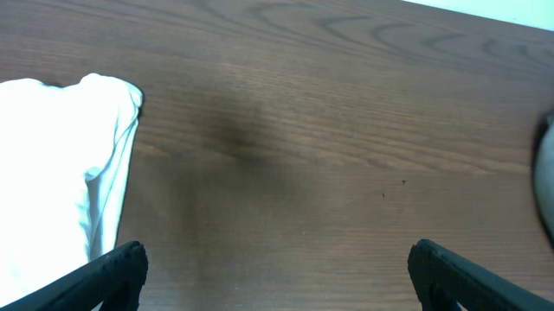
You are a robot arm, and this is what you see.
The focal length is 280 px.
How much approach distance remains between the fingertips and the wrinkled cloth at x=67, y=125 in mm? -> 179 millimetres
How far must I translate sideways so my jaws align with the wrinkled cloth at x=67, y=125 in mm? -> left: 201 millimetres
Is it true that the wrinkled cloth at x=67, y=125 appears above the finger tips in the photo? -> yes
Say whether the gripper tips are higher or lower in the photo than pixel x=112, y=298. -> higher
